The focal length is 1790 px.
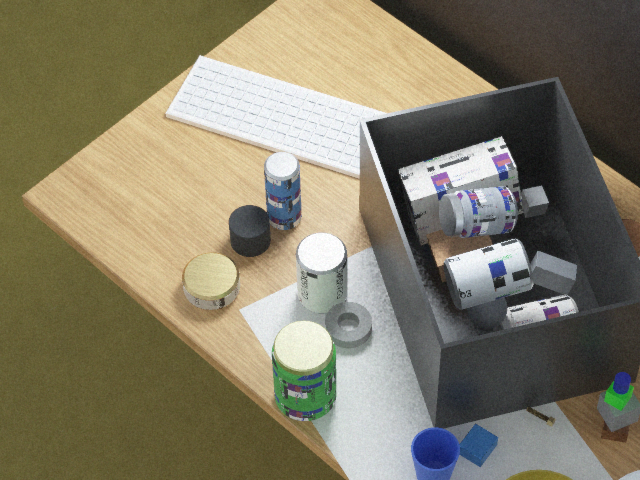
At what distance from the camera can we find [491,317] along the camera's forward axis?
2509 mm

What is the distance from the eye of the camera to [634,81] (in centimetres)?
265.1

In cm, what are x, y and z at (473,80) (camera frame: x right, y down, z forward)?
(24.8, -25.8, 289.4)

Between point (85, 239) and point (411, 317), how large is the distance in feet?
1.78

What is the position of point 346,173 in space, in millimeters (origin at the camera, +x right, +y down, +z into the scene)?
(41, -103, 2783)

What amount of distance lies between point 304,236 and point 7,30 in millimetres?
1616

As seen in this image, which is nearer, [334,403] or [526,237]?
[334,403]

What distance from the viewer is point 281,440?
3479 mm

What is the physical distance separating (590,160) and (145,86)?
1684 millimetres

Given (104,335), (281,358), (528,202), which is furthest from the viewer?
(104,335)

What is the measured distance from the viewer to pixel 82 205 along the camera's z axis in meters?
2.76

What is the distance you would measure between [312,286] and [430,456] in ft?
0.99

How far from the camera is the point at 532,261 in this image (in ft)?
8.52

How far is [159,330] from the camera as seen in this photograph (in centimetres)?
362.8

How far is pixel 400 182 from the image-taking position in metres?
2.71

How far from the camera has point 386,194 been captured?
2491 mm

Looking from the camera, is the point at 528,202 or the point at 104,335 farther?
the point at 104,335
